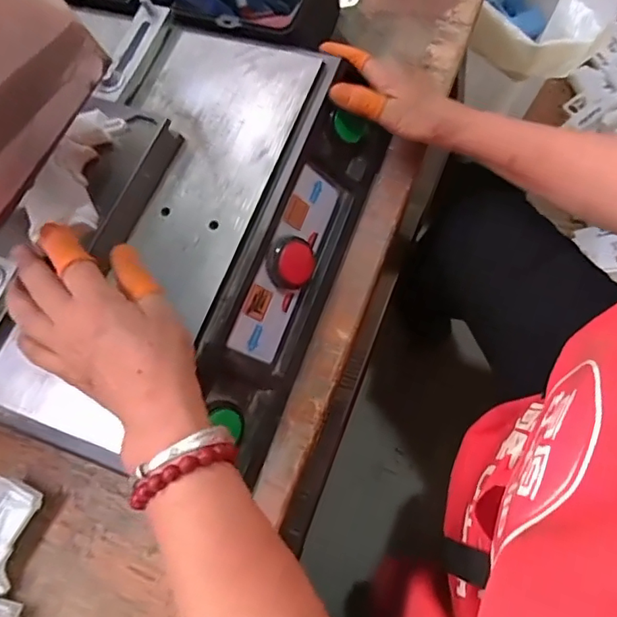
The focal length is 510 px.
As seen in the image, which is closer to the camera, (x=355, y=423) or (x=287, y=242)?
(x=287, y=242)

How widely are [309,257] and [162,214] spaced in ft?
0.40

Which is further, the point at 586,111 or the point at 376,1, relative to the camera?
the point at 586,111

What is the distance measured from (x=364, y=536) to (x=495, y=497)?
672mm

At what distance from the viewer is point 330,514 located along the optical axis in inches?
38.12

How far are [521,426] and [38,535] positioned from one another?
41.5 centimetres

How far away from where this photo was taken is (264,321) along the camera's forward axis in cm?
42.9

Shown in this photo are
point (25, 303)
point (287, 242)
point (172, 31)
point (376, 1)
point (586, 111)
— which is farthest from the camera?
point (586, 111)

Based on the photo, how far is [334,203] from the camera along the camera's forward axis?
0.46m

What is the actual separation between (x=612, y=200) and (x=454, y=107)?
158 mm

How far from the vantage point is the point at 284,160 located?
1.402ft

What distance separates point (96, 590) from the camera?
44.0 cm

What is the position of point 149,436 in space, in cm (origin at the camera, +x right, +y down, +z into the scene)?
(-9.0, 7.4, 32.1)

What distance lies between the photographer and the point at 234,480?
317mm

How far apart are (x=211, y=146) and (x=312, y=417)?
245mm

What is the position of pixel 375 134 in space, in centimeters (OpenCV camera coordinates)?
(6.5, -16.6, 46.6)

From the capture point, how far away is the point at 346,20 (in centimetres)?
55.3

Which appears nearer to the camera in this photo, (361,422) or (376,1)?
(376,1)

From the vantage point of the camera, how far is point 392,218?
0.47 m

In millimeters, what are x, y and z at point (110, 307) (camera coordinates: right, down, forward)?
(-121, -2, 343)

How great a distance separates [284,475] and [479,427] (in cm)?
21.6

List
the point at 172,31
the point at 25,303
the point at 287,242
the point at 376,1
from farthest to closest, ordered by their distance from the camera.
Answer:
the point at 376,1 > the point at 172,31 > the point at 287,242 > the point at 25,303

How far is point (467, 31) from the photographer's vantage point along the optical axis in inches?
20.07
